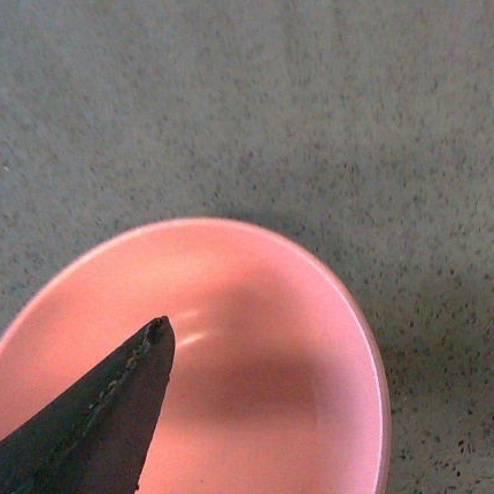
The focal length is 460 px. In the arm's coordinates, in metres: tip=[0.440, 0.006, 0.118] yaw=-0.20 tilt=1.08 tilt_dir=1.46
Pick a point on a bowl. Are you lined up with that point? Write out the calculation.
Bowl: at (275, 407)
Going straight down, the gripper lands at: (358, 381)
Gap right in the image: about -0.035 m
Gap up in the image: about -0.001 m
Image right, in the arm's axes = (cos(yaw), sin(yaw)) = (cos(-0.20), sin(-0.20)) = (0.980, -0.199)
Image up, in the arm's axes = (-sin(yaw), cos(yaw)) = (0.199, 0.980)
Move = gap right * image right + gap up * image up = -0.035 * (0.980, -0.199) + (-0.001) * (0.199, 0.980) = (-0.034, 0.006) m
Goal = tip + move = (0.440, 0.006) + (-0.034, 0.006) = (0.406, 0.012) m
Distance to move = sqrt((-0.034)^2 + 0.006^2) = 0.035 m
Lined up (within 0.02 m)? 0.035 >= 0.02, so no
